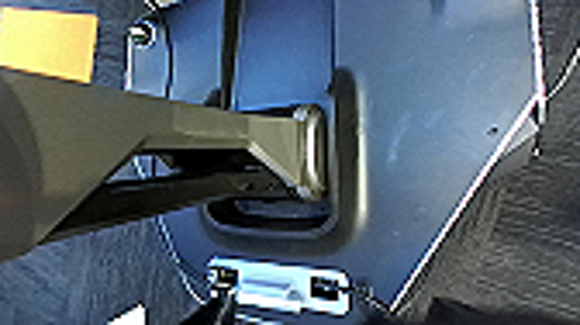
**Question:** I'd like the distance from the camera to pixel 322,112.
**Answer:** Approximately 385 mm.

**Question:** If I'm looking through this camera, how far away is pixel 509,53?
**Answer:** Roughly 339 mm from the viewpoint.

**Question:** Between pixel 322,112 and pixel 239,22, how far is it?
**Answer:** 276 mm

